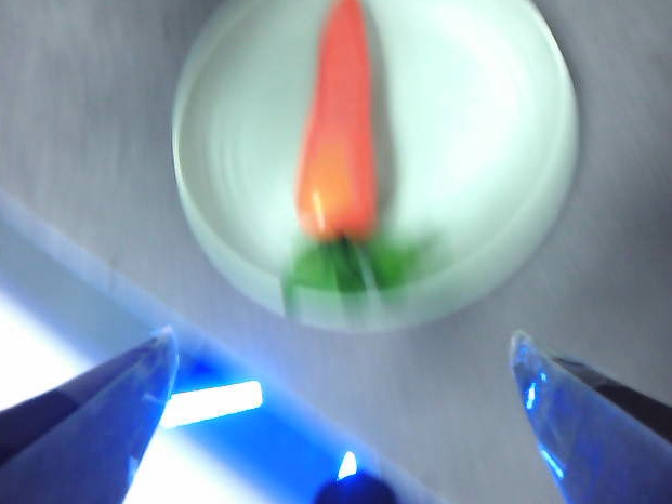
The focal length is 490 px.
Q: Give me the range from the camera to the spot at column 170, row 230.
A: approx. 0.287 meters
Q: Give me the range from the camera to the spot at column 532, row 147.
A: approx. 0.236 meters
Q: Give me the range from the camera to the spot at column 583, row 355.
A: approx. 0.235 meters
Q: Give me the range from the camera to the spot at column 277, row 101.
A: approx. 0.279 meters
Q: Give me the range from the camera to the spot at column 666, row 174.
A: approx. 0.233 meters
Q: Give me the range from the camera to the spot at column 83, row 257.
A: approx. 0.298 meters
